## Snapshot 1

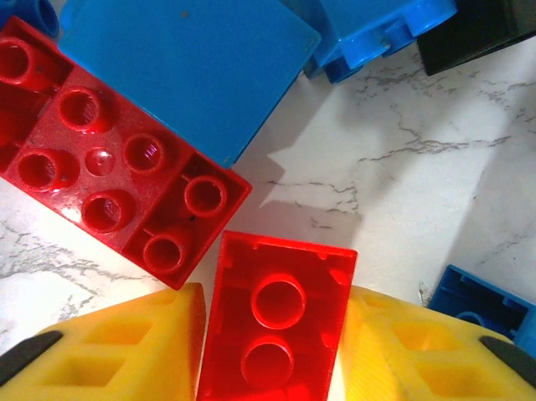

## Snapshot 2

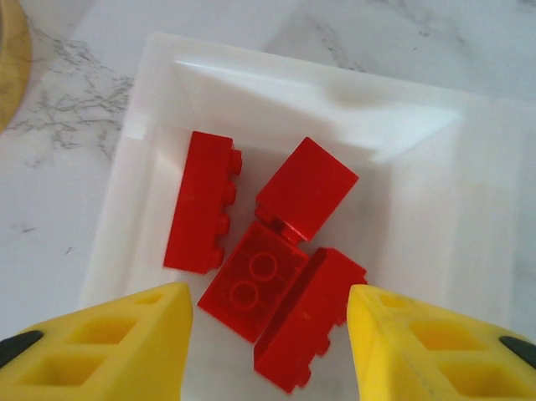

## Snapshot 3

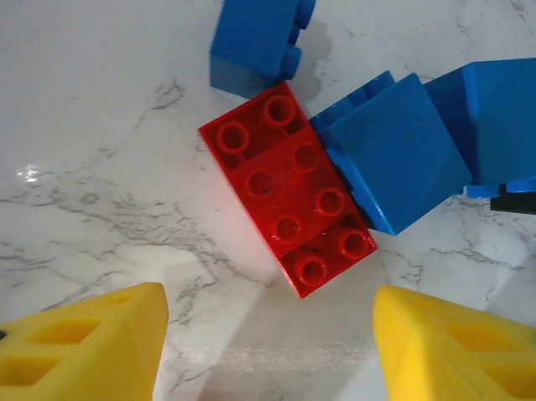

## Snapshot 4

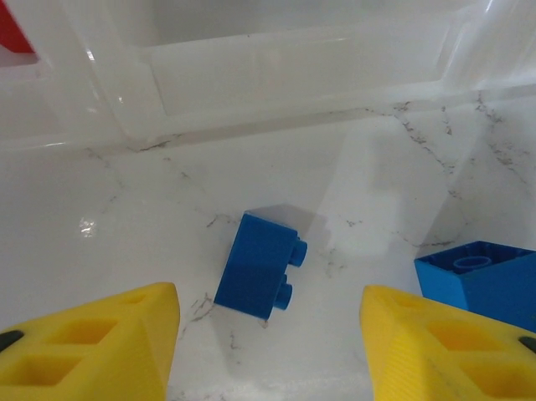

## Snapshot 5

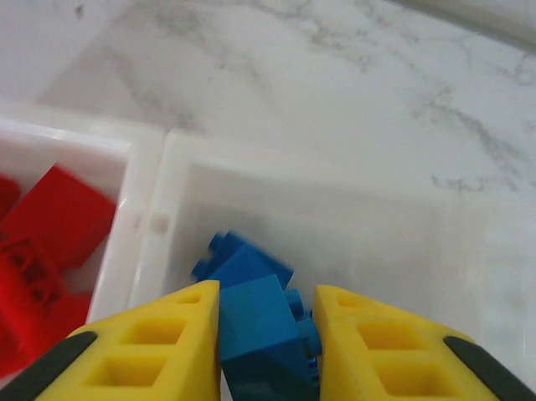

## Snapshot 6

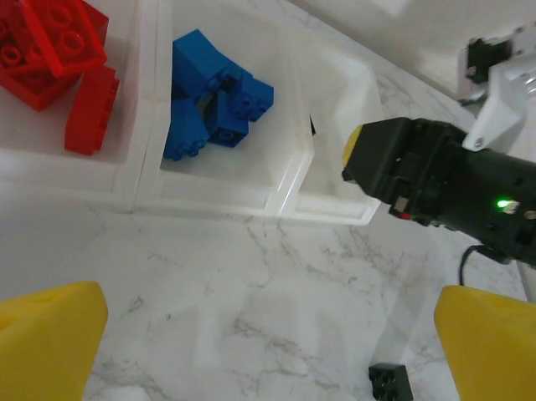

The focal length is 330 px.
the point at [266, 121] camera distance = 30.7 cm
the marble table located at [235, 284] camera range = 28.6 cm
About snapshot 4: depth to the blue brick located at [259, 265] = 10.8 cm
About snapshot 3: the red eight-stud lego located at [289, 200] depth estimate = 10.2 cm
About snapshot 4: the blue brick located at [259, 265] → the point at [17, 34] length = 12.3 cm
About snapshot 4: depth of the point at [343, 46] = 9.7 cm
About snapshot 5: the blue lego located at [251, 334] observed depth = 8.1 cm
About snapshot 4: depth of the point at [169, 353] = 9.0 cm
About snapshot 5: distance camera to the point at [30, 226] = 14.8 cm
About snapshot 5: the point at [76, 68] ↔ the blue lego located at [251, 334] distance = 20.1 cm
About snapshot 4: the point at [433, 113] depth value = 14.3 cm
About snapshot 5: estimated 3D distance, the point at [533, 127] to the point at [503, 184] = 5.6 cm
